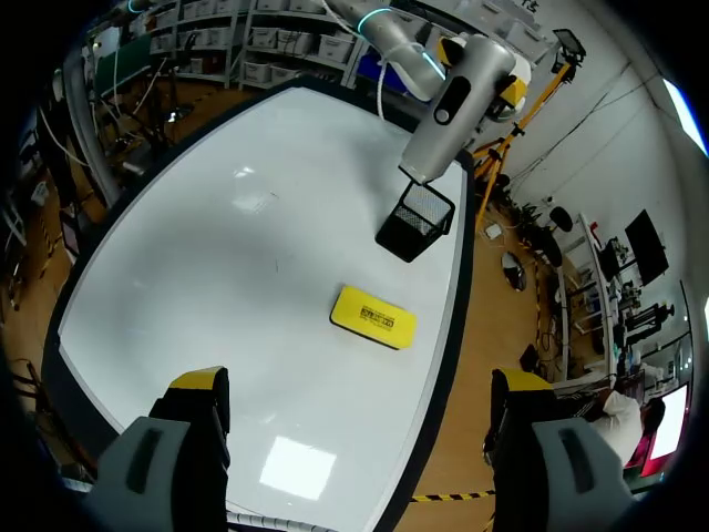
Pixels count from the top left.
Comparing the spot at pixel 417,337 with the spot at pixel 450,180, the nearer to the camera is the spot at pixel 417,337.
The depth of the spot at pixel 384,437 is 24.9 centimeters.
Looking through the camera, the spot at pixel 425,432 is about 26.6 centimeters away.
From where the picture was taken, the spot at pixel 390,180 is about 45.0 centimeters away.
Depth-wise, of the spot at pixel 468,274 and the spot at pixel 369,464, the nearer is the spot at pixel 369,464.
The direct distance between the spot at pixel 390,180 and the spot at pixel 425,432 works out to 45.6 centimeters.
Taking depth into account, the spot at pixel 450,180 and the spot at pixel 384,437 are 56.8 centimeters apart.
